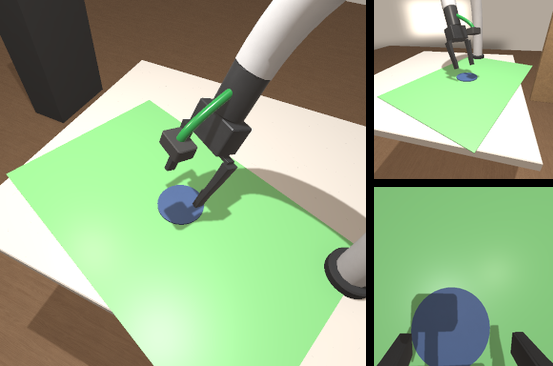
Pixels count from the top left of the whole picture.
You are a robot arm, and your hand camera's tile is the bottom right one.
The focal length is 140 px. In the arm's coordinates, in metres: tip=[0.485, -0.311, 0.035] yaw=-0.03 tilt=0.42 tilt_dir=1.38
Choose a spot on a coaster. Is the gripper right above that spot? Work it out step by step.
Coaster: at (450, 329)
Spot straight below the gripper: (456, 332)
Error right in the image ≈ -0.009 m
Error up in the image ≈ 0.003 m
Image right, in the arm's axes = (cos(yaw), sin(yaw)) = (cos(-0.03), sin(-0.03)) = (1.000, -0.030)
Image up, in the arm's axes = (-sin(yaw), cos(yaw)) = (0.030, 1.000)
Move = error right × image right + error up × image up = -0.009 × (1.000, -0.030) + 0.003 × (0.030, 1.000) = (-0.009, 0.003) m
Target = tip + move = (0.485, -0.311) + (-0.009, 0.003) = (0.476, -0.308) m
Length of the move = √((-0.009)² + 0.003²) = 0.009 m
Lined up (within 0.02 m)? 0.009 < 0.02, so yes
